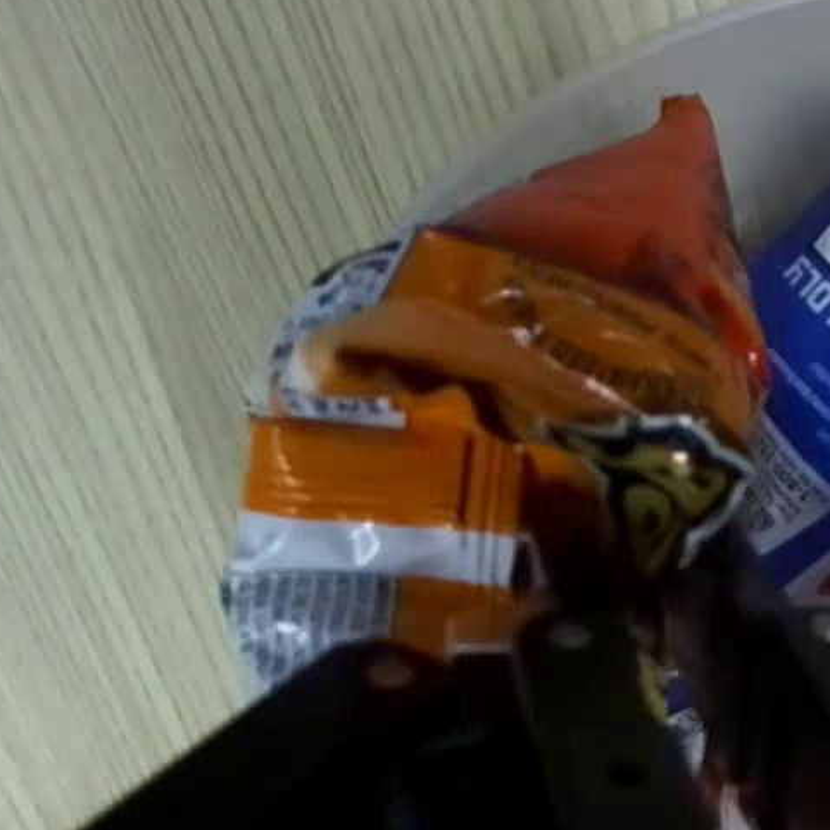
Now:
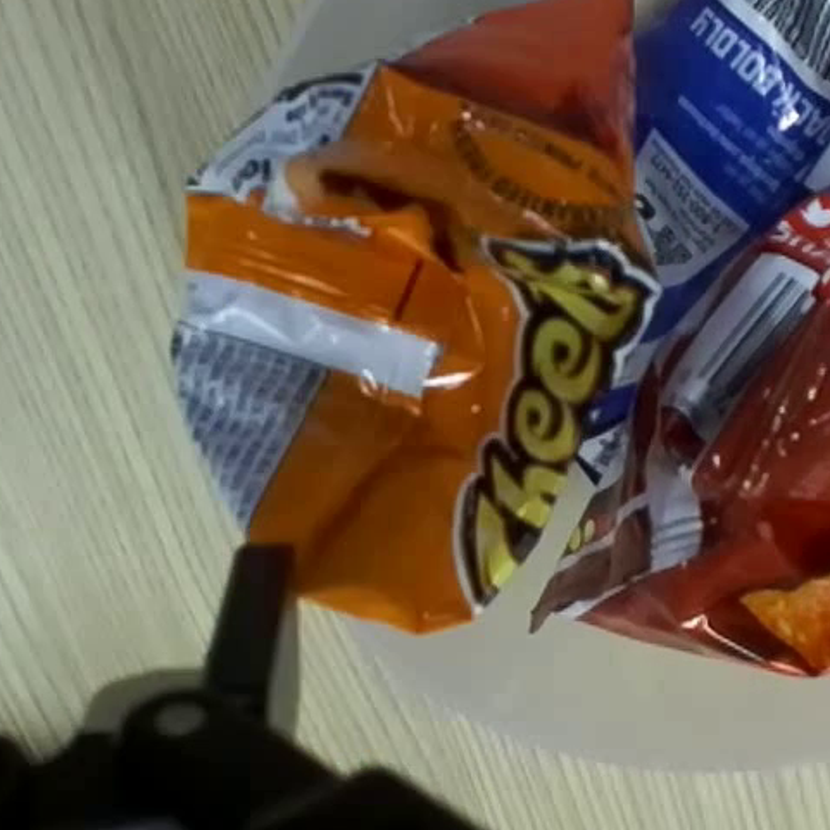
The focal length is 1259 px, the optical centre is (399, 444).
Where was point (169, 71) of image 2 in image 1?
[180, 299]
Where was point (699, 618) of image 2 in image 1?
out of view
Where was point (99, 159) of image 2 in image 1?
[109, 389]
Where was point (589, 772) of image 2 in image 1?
out of view
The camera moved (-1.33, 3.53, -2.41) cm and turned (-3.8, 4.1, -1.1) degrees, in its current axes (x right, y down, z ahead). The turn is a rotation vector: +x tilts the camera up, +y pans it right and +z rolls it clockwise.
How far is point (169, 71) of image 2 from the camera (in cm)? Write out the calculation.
In image 1: (180, 299)
Lens distortion: small
Corrected for the turn = (180, 299) rotated by (3.8, -4.1, 1.1) degrees = (87, 206)
Parallax in y = 206 - 71 = 135 px
Pixels from centre = 206 - 444 = -238 px
Depth = (focal length · move down - pixels from centre · move ahead) / parallax = (1259 · 3.53 - (-238) · (-2.41)) / 135 = (4444.27 - 573.58) / 135 = 3870.69 / 135 = 28.7 cm
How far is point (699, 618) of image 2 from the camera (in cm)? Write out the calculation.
In image 1: out of view, so can't triangulate
Depth ≈ 22.4 cm
